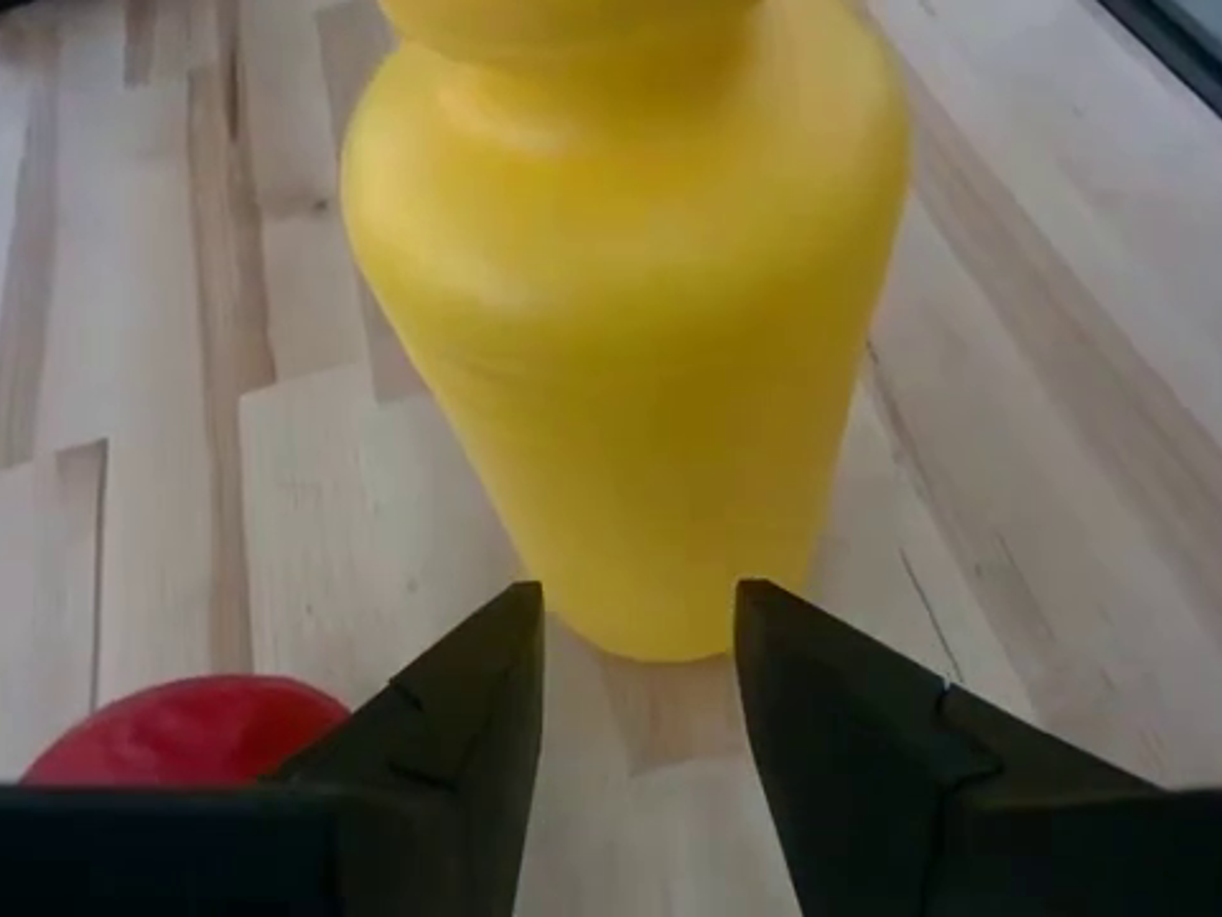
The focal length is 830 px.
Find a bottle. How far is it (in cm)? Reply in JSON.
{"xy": [627, 156], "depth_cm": 8.9}
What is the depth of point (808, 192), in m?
0.091
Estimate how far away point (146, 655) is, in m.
0.221
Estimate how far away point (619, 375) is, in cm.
9.8
